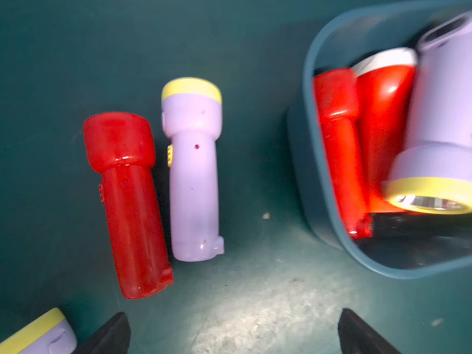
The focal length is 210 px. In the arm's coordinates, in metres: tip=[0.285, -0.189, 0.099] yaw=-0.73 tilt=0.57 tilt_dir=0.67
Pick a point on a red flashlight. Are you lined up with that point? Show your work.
Red flashlight: pixel (128, 203)
Where the gripper would land: (223, 259)
Error right in the picture: about -0.068 m
Error up in the picture: about 0.044 m
Picture right, in the arm's axes = (cos(yaw), sin(yaw)) = (cos(-0.73), sin(-0.73)) = (0.745, -0.667)
Picture up, in the arm's axes = (-sin(yaw), cos(yaw)) = (0.667, 0.745)
Move = error right * picture right + error up * picture up = -0.068 * (0.745, -0.667) + 0.044 * (0.667, 0.745) = (-0.021, 0.078) m
Target = tip + move = (0.285, -0.189) + (-0.021, 0.078) = (0.264, -0.111) m
Distance to move = sqrt((-0.021)^2 + 0.078^2) = 0.081 m
Lined up (within 0.02 m)? 0.081 >= 0.02, so no
